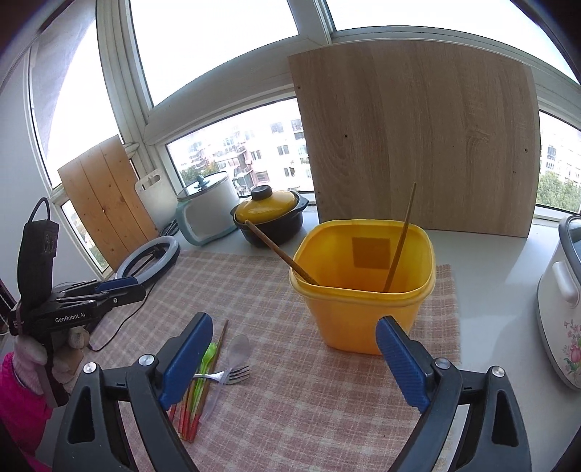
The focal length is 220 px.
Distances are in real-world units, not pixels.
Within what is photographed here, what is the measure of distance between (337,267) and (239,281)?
0.747ft

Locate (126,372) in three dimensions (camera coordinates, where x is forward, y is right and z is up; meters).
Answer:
(0.059, -0.064, -0.047)

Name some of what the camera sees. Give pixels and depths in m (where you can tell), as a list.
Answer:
- yellow container [363,301]: 0.177 m
- flowered rice cooker [563,301]

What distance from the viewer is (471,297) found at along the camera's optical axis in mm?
274

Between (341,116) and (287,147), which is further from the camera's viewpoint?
(287,147)

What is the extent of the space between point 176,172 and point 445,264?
3.077ft

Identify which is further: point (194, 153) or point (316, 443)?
point (194, 153)

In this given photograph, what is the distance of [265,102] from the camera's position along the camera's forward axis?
1.579 ft

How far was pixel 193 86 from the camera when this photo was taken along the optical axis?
47.1cm

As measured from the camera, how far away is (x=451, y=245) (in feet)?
1.231

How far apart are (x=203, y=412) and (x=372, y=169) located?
525 millimetres

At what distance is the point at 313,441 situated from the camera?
0.189m

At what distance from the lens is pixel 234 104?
0.484 meters

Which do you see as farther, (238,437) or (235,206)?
(235,206)

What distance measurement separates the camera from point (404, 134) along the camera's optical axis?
34.8 centimetres

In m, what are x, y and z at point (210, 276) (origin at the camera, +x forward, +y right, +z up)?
(0.482, -0.186, -0.056)

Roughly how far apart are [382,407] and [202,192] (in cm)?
57.8

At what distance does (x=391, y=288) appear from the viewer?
28.4cm
